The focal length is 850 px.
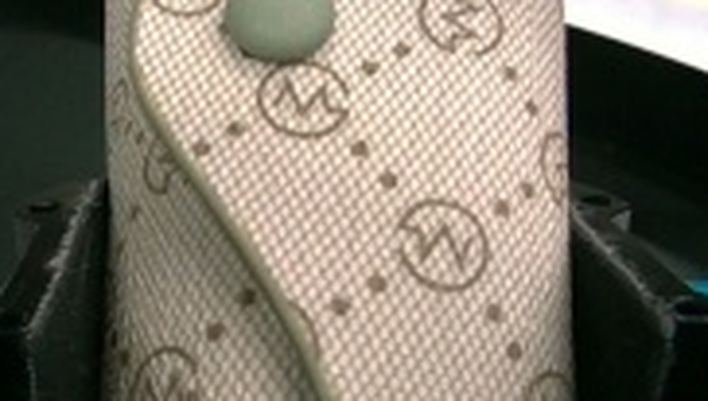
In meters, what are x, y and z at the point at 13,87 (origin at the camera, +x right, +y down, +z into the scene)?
(-0.087, -0.029, 0.211)

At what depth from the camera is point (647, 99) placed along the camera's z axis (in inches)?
7.64

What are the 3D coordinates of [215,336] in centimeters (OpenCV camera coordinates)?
(-1.4, 1.3, 8.1)

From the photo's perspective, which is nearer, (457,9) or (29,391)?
(29,391)

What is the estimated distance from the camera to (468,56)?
0.09 m

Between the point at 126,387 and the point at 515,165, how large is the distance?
0.05m

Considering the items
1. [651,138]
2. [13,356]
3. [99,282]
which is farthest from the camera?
[651,138]

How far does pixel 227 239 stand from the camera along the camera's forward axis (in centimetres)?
8.4

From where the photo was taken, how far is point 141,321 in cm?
8.6

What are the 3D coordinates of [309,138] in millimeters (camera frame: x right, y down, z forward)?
(-5, -6, 87)

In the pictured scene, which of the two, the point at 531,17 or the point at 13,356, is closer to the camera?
the point at 13,356

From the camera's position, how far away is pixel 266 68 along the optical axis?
0.293 feet

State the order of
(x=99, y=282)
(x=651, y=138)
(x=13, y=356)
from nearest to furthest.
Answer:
(x=13, y=356)
(x=99, y=282)
(x=651, y=138)

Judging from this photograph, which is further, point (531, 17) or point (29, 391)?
point (531, 17)

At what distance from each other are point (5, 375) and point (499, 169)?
53 millimetres

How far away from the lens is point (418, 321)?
0.08m

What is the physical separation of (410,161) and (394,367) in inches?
0.83

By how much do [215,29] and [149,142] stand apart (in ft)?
0.05

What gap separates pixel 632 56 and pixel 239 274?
0.13 meters

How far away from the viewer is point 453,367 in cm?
8.2

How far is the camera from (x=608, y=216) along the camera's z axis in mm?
102

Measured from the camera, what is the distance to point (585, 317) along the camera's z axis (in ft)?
0.30
